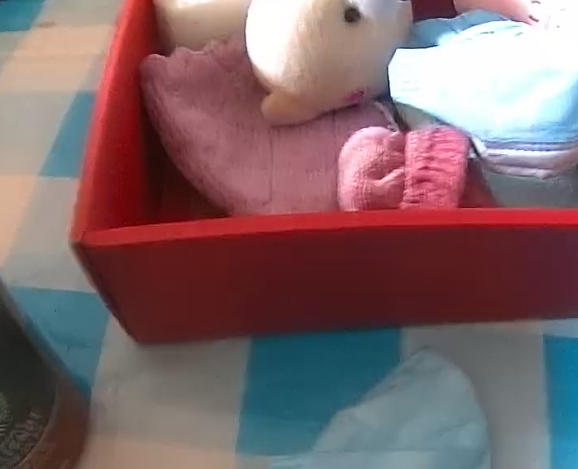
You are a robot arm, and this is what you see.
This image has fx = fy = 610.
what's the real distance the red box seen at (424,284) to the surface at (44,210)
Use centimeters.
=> Best guess: 16.6 centimeters.
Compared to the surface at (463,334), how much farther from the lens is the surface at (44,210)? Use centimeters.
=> By about 3.6 centimeters.
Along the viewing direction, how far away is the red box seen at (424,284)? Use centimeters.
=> 19.3 centimeters or so.
